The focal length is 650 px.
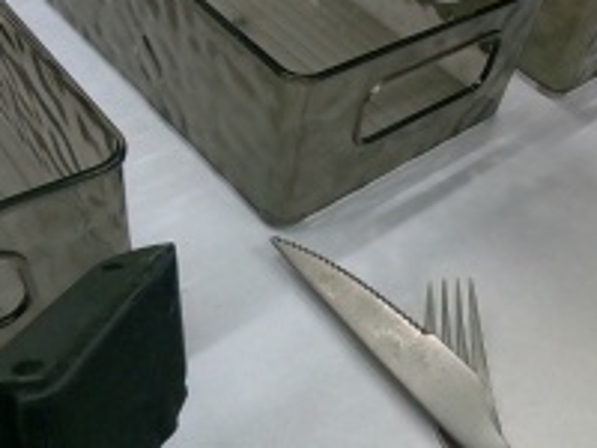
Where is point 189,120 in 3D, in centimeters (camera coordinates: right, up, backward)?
(-4.5, 4.4, -28.3)

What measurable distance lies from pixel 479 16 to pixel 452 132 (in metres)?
0.072

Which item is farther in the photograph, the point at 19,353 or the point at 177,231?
the point at 177,231

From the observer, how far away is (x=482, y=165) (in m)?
0.306

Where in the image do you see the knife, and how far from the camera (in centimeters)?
(413, 353), 22.7 centimeters

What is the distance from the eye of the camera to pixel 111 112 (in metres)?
0.305

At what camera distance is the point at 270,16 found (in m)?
0.367

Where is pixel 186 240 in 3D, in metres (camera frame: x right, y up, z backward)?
(-0.043, -0.007, -0.261)

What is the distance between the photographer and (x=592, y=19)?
31.5 cm

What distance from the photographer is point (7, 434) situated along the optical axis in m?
0.067

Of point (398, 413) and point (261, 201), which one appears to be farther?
point (261, 201)

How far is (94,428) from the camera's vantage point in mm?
73

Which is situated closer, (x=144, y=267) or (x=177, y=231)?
(x=144, y=267)

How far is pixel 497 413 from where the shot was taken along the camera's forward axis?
0.723 feet

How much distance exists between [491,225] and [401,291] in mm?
59

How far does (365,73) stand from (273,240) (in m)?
0.073

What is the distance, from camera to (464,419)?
8.33 inches

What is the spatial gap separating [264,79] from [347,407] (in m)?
0.114
